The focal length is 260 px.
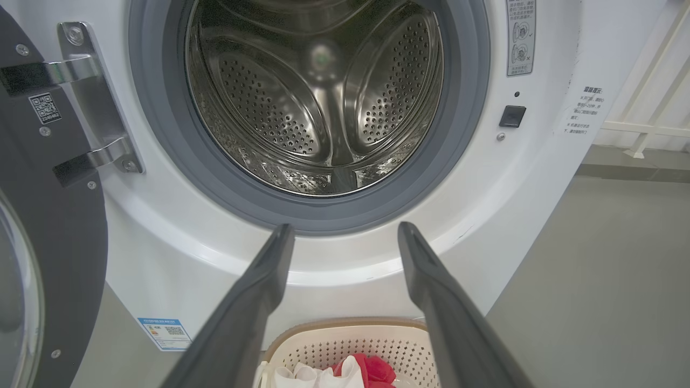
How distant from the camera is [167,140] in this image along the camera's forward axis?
30.1cm

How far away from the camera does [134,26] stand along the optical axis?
0.239 meters

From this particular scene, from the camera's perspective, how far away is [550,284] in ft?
2.616

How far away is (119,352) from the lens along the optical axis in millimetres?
499

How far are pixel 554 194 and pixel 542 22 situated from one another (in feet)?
0.690

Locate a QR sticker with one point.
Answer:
(44,108)

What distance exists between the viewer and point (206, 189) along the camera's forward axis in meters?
0.339

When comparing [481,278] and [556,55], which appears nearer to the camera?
[556,55]

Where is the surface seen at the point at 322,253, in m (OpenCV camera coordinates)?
(-0.039, 0.076, 0.415)

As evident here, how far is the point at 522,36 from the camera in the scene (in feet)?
0.856

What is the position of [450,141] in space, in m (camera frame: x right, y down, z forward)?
(0.134, -0.082, 0.334)

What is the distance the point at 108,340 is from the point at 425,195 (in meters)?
0.692

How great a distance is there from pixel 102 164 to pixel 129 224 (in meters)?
0.093

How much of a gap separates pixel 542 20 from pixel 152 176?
1.546 feet

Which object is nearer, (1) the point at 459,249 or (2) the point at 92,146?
(2) the point at 92,146

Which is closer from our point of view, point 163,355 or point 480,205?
point 480,205

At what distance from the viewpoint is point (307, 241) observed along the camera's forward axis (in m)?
0.401

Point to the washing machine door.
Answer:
[53,243]

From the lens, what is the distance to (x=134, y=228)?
0.335 meters

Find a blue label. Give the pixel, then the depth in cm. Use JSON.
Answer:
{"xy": [164, 333], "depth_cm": 45.2}
